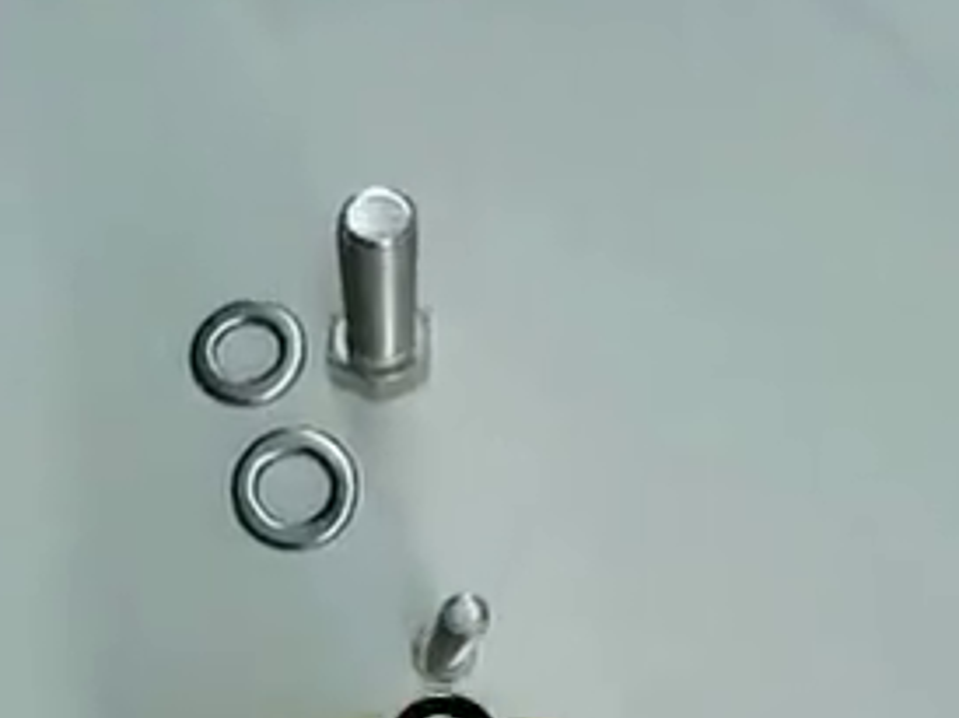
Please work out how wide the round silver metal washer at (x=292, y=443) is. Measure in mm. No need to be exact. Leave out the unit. 36
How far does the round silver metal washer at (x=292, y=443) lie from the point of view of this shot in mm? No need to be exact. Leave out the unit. 213
